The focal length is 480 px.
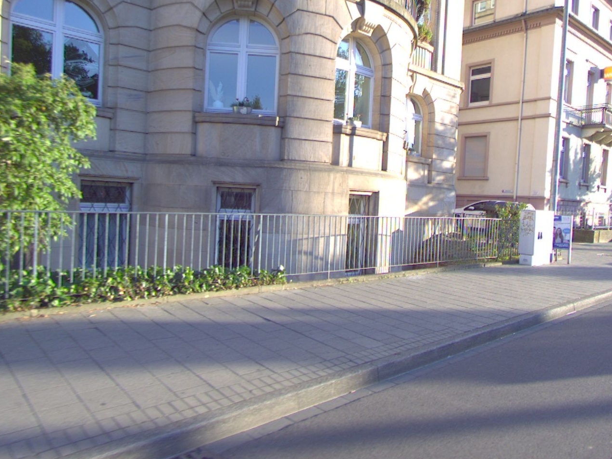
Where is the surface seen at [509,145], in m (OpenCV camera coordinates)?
(9.82, -3.92, 23.63)

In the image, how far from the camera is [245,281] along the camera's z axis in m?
6.74

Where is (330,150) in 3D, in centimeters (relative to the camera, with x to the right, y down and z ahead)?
(47, -152, 946)

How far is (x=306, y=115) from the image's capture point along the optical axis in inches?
363

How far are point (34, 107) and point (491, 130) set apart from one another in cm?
2315

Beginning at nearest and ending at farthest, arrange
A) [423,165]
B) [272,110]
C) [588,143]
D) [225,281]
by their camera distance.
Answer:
[225,281] → [272,110] → [423,165] → [588,143]

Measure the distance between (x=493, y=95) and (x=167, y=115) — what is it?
19.7 meters

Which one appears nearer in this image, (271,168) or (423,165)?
(271,168)

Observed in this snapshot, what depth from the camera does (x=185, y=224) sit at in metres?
8.97

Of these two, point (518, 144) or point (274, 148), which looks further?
point (518, 144)

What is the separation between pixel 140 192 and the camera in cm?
930

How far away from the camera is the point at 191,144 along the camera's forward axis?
8.94 m

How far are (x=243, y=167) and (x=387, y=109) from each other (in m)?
3.79

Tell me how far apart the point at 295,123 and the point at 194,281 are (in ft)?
13.6

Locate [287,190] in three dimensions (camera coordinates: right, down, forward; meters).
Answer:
(-0.36, -0.72, 9.10)

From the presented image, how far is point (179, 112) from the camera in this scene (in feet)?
29.2

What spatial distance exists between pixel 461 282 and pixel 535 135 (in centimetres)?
1697

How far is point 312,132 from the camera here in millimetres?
9253

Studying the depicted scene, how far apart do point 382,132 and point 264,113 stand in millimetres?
2864

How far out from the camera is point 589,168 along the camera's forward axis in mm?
26058

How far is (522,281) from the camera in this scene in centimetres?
922

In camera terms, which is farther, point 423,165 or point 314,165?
point 423,165

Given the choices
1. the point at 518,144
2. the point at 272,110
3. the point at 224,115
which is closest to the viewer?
the point at 224,115
